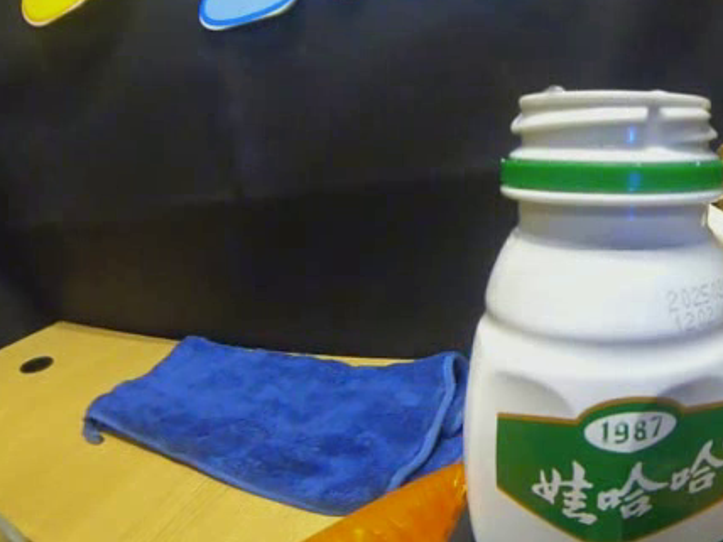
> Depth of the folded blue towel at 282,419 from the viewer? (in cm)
38.7 cm
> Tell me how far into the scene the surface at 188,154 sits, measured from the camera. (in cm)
51.4 cm
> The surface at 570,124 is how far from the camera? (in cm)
7.4 cm
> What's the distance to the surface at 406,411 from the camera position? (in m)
0.367 m
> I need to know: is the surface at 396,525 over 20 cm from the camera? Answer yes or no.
no
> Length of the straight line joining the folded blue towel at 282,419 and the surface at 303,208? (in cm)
20.4 cm
